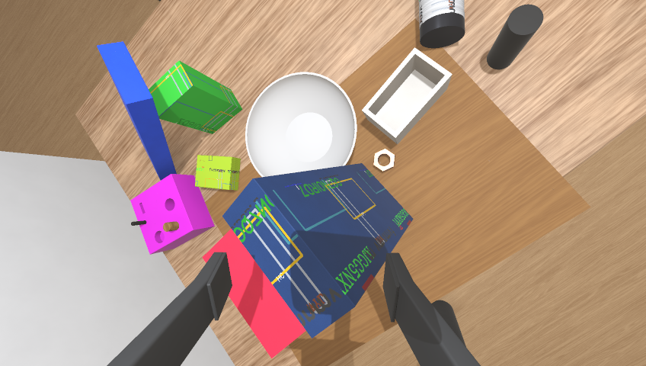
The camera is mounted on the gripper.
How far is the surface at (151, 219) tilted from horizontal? 0 degrees
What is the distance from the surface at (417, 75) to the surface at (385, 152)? 11 cm
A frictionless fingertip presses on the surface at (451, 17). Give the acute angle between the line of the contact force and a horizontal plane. 71 degrees
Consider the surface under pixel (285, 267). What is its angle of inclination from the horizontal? 11 degrees
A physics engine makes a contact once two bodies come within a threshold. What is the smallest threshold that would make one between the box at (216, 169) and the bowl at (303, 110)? 4 cm
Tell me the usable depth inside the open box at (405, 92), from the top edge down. 4 cm
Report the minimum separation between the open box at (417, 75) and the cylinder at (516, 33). 5 cm
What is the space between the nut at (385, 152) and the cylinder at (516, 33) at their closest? 16 cm
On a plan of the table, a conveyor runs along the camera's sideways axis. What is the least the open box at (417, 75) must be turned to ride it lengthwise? 48 degrees
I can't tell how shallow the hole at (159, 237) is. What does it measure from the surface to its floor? 1 cm
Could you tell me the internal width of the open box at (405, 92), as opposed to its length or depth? 4 cm
